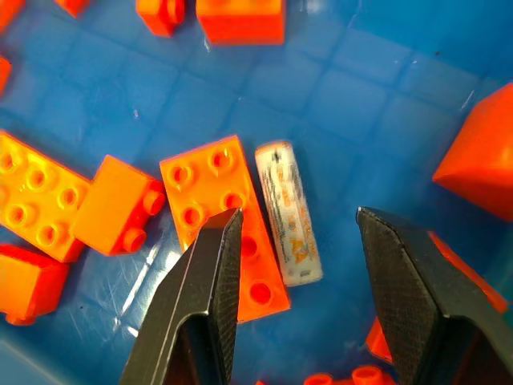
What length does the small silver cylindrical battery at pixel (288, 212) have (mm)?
End to end, the small silver cylindrical battery at pixel (288, 212) spans about 51 mm.
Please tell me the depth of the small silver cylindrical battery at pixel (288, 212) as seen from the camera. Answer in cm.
The depth of the small silver cylindrical battery at pixel (288, 212) is 11.2 cm.
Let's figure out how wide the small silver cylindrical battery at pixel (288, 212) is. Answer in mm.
For the small silver cylindrical battery at pixel (288, 212), the width is 14 mm.
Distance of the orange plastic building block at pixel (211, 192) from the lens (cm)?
Looking through the camera, the orange plastic building block at pixel (211, 192) is about 11.6 cm away.
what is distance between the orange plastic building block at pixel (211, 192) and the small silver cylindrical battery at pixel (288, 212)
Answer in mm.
Measured point to point, the orange plastic building block at pixel (211, 192) and the small silver cylindrical battery at pixel (288, 212) are 29 mm apart.
